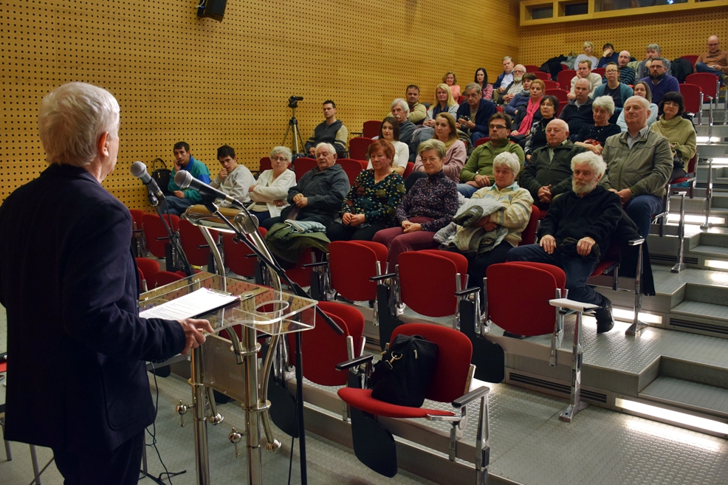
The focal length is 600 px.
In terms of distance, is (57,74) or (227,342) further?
(57,74)

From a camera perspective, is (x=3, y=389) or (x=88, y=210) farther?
(x=3, y=389)

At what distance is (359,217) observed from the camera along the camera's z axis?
435 cm

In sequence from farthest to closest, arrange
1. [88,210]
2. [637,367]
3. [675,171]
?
1. [675,171]
2. [637,367]
3. [88,210]

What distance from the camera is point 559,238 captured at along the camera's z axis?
358cm

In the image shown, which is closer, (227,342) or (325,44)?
(227,342)

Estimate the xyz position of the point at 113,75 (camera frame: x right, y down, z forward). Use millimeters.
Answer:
(-2539, -1690, 6100)

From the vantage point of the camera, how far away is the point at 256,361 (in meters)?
1.83

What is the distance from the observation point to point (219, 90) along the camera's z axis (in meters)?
6.93

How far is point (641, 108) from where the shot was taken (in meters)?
4.21

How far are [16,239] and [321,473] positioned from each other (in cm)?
166

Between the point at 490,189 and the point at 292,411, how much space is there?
2.07 metres

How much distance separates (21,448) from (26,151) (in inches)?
142

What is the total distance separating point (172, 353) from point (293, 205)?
3.36 m

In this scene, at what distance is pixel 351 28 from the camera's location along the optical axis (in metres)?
8.34

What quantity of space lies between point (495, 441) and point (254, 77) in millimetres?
5737

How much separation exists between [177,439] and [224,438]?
23 cm

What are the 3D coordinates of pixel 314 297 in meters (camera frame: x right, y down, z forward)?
(-0.32, 0.36, 3.93)

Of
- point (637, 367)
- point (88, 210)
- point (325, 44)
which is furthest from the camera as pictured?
point (325, 44)

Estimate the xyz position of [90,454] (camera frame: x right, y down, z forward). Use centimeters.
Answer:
(-63, 49, 139)

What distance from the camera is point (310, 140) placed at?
297 inches

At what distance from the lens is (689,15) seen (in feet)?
33.0

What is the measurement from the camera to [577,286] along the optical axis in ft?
10.8
